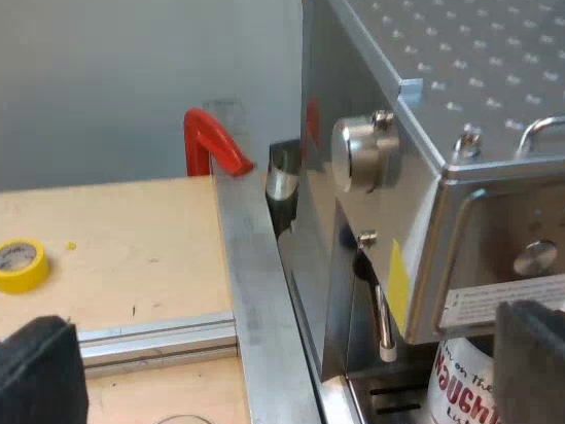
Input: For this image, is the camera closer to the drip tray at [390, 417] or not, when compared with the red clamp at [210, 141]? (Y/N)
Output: Y
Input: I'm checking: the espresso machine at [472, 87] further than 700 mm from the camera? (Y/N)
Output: N
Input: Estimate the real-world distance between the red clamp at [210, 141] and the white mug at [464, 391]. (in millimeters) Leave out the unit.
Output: 391
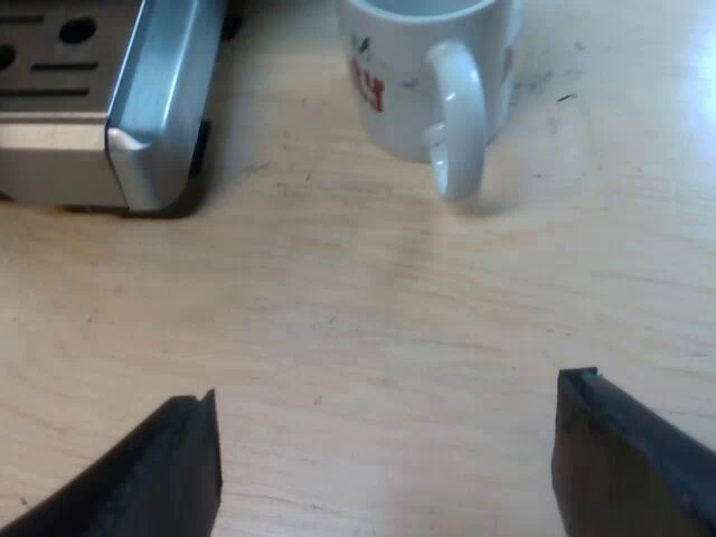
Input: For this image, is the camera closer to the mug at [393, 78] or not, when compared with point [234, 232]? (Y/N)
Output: Y
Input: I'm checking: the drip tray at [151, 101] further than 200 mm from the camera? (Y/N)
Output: Y
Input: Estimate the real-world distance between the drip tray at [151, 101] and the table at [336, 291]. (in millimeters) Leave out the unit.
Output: 123
